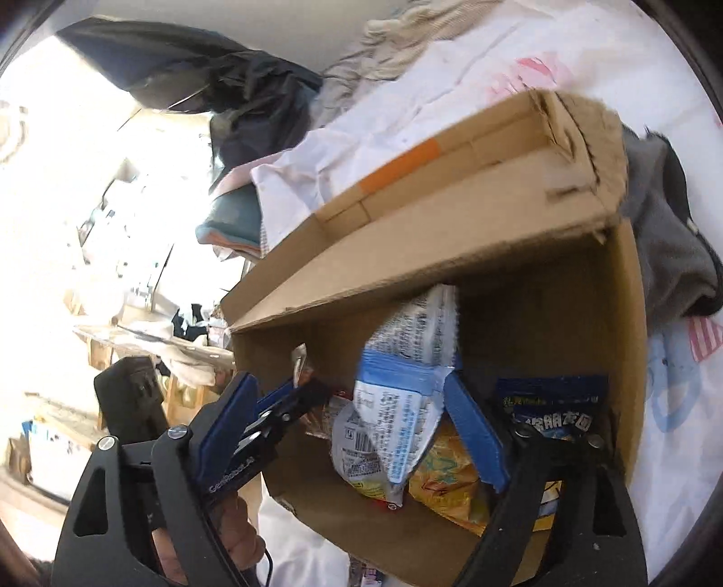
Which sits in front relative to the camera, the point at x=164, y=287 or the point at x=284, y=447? point at x=284, y=447
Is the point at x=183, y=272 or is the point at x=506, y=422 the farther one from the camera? point at x=183, y=272
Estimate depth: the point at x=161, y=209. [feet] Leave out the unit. 7.7
